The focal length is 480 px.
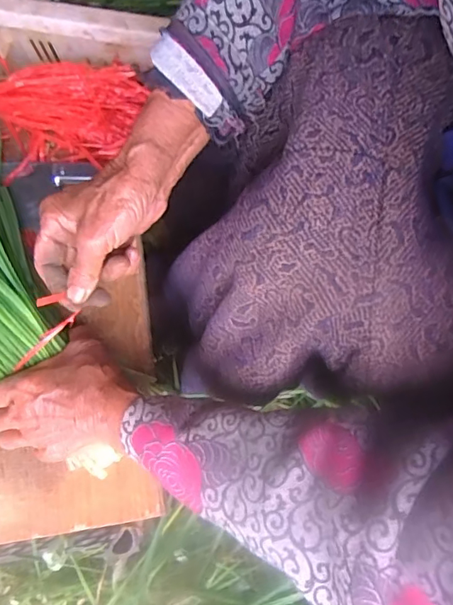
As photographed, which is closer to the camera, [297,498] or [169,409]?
[297,498]

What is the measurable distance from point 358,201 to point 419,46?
0.123 metres

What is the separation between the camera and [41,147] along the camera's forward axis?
0.543 metres

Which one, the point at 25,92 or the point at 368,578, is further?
the point at 25,92

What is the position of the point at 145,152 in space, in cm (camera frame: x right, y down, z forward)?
(-6.0, -11.1, 35.8)

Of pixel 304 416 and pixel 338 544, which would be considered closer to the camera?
pixel 338 544

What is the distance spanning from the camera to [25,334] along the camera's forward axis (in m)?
0.419

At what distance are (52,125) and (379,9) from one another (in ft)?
1.205

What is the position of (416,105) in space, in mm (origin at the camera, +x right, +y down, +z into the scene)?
(124, -128, 308)

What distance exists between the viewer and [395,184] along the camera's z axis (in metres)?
0.292

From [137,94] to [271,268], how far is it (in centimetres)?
36.1

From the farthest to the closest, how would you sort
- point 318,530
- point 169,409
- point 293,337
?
point 169,409
point 293,337
point 318,530

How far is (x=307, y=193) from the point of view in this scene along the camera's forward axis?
290mm

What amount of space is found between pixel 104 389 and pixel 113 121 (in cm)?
31.5

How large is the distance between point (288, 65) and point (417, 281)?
198 mm

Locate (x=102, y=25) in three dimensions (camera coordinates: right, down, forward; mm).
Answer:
(-129, -288, 506)

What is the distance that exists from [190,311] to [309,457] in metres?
0.207

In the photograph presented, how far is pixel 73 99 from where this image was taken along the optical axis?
54.4 centimetres

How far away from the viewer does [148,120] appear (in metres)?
0.353

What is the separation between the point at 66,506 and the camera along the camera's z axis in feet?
1.472

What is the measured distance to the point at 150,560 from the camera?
21.82 inches

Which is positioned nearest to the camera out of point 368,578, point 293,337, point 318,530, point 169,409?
point 368,578

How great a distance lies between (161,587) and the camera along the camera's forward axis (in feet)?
1.798
